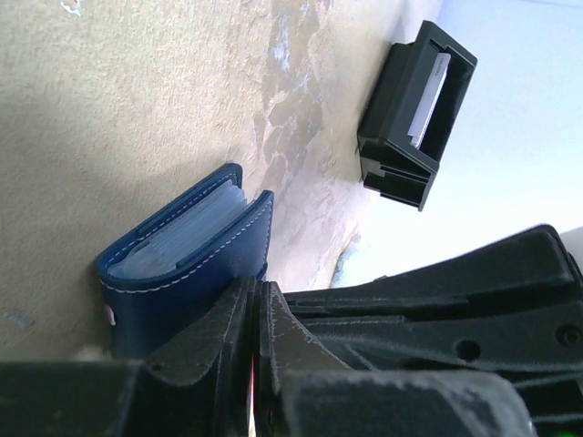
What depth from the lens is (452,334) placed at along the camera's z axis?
14.9cm

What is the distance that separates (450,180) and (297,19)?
0.624 metres

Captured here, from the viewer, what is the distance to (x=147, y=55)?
9.8 centimetres

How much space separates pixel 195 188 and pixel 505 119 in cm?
69.4

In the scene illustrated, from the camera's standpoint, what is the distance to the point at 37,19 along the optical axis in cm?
7.0

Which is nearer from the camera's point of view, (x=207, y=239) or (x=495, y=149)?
(x=207, y=239)

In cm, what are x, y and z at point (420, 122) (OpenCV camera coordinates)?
(11.5, -8.6, 35.4)

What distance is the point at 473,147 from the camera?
705mm

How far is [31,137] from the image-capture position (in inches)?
3.02

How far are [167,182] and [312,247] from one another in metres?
0.249

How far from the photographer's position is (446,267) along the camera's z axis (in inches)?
6.46

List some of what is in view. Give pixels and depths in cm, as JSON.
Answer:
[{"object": "card holder", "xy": [188, 248], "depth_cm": 12.5}, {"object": "black open-sided box", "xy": [416, 113], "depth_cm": 35.2}]

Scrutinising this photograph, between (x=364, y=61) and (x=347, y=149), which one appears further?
(x=347, y=149)

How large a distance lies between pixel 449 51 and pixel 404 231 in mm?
447

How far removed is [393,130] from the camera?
1.120 feet

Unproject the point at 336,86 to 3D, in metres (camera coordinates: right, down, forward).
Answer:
(0.030, -0.088, 0.262)

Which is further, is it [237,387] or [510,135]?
[510,135]

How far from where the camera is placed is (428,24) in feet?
1.165
